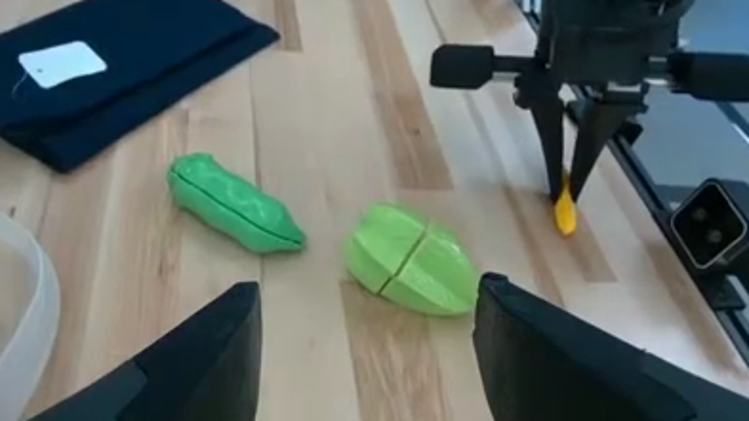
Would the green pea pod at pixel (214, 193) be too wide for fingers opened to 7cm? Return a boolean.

False

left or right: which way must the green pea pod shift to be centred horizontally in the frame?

Right

